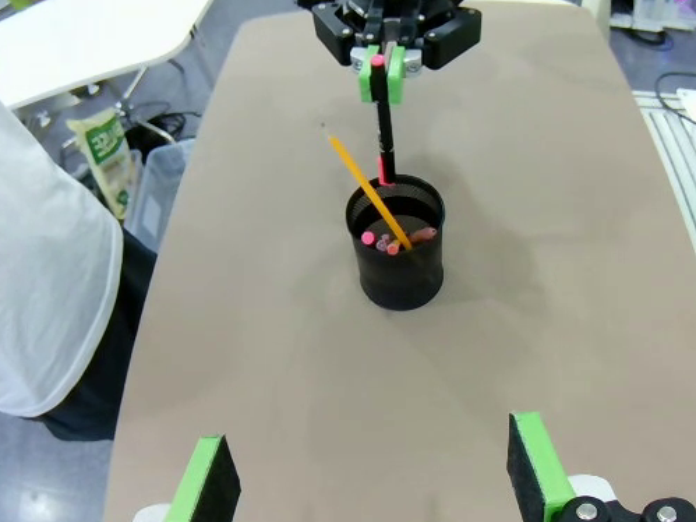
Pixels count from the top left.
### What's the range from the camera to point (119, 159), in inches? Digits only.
71.0

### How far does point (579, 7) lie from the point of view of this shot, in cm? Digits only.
73.4

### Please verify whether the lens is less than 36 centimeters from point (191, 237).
No.

